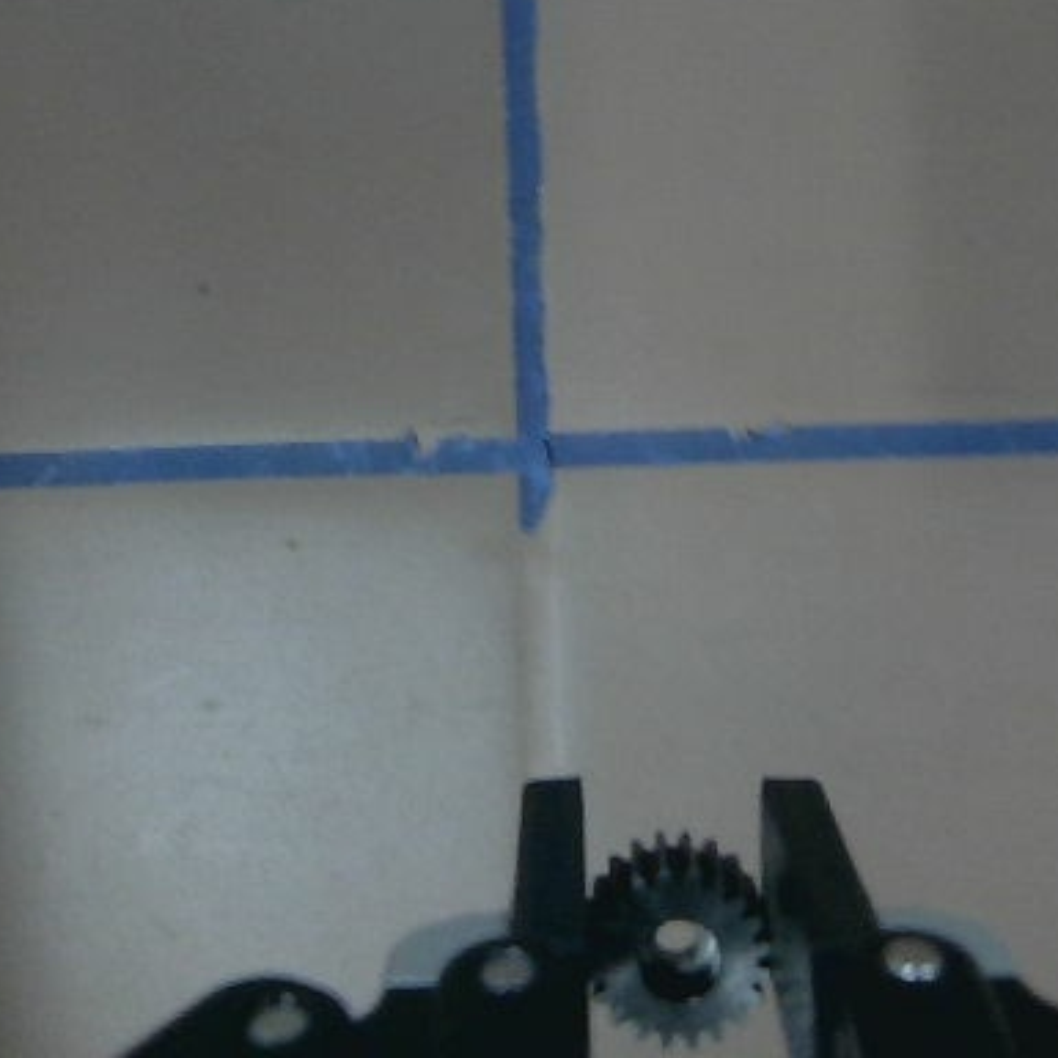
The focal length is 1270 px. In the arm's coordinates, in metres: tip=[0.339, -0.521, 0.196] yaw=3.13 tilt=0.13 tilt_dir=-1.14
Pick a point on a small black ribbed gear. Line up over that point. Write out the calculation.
Small black ribbed gear: at (677, 921)
Spot straight below the gripper: (673, 867)
Offset right in the picture: about 0.000 m
Offset up in the picture: about -0.004 m
Picture right, in the arm's axes = (cos(yaw), sin(yaw)) = (cos(3.13), sin(3.13)) = (-1.000, 0.012)
Picture up, in the arm's axes = (-sin(yaw), cos(yaw)) = (-0.012, -1.000)
Move = offset right * picture right + offset up * picture up = 0.000 * (-1.000, 0.012) + (-0.004) * (-0.012, -1.000) = (0.000, 0.004) m
New position = tip + move = (0.339, -0.521) + (0.000, 0.004) = (0.339, -0.517) m
Distance to move = sqrt(0.000^2 + 0.004^2) = 0.004 m
Lined up already (within 0.02 m)? 0.004 < 0.02, so yes
